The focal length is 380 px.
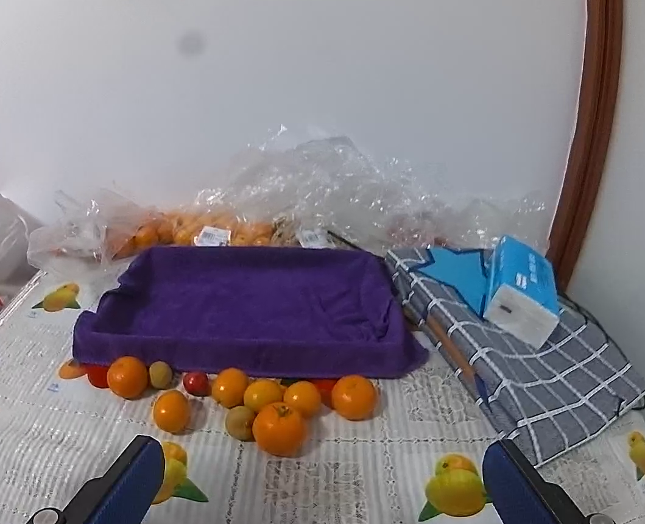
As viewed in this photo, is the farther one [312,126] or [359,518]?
[312,126]

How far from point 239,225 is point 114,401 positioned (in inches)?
13.65

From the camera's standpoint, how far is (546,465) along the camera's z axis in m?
0.258

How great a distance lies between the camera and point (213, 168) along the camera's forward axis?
0.637m

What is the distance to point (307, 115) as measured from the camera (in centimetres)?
60.3

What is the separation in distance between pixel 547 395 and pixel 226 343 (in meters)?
0.325

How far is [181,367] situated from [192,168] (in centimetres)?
41.4

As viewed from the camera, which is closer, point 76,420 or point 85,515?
point 85,515

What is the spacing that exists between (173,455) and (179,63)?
59.7 cm

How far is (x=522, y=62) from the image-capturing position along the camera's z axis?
0.538 metres

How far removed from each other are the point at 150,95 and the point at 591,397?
0.785 meters

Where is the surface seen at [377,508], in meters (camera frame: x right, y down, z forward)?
(0.042, 0.180, 0.231)

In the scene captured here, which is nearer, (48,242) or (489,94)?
(48,242)

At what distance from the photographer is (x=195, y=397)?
0.322 meters

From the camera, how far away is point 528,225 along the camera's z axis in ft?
2.083

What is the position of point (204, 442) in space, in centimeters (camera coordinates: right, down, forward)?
(-10.1, 14.8, 27.8)

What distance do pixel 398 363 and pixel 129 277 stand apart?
0.346 metres

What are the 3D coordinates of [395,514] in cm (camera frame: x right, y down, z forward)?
(5.5, 18.3, 22.6)

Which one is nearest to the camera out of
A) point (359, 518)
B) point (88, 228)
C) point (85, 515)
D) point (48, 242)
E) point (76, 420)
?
point (85, 515)

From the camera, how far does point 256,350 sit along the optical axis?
1.127ft

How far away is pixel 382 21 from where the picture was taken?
1.728 ft

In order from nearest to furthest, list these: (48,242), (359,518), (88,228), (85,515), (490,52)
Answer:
(85,515) → (359,518) → (48,242) → (88,228) → (490,52)

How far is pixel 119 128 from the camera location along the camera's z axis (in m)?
0.595
